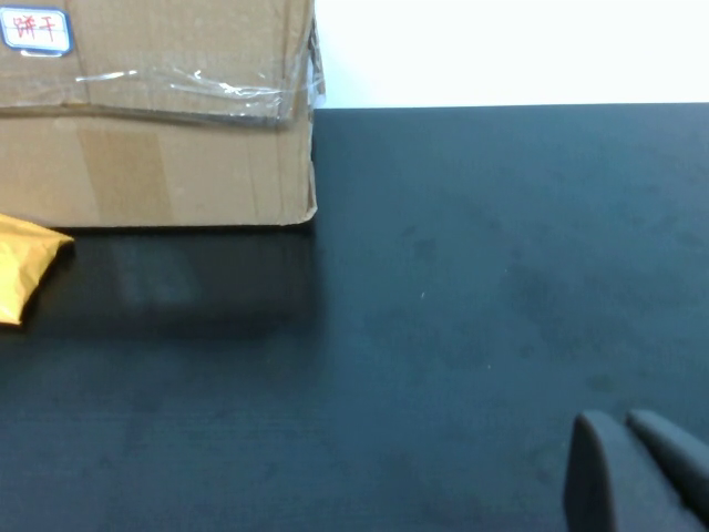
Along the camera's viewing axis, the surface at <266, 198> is 50 cm out.
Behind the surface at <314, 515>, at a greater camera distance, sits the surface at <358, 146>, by 27 cm.
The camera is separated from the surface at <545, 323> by 45 cm.
